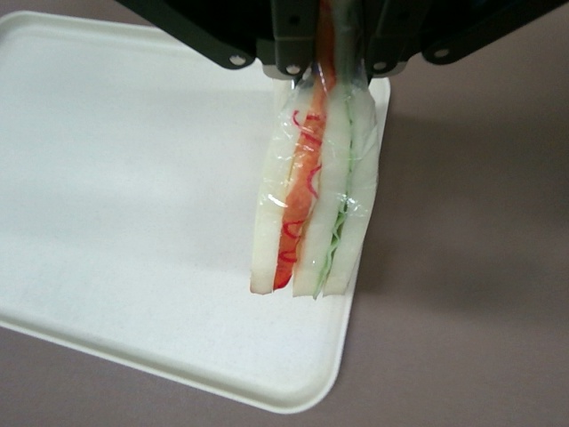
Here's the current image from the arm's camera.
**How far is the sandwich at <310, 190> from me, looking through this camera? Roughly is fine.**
Approx. 15 centimetres.

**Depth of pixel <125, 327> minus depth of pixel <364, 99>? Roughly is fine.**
Approx. 11 centimetres.

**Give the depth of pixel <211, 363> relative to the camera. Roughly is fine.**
Approx. 23 centimetres.

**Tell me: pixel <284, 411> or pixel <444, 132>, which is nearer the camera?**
Pixel <284, 411>.

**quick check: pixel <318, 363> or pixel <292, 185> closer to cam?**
Pixel <292, 185>.

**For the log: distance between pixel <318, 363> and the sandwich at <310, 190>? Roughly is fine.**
Approx. 13 centimetres.

